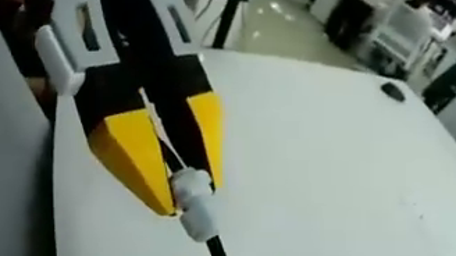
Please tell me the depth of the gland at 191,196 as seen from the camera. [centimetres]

11.6 cm

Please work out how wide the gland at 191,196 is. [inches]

0.6 in

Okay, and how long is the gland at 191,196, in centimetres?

3.0 cm

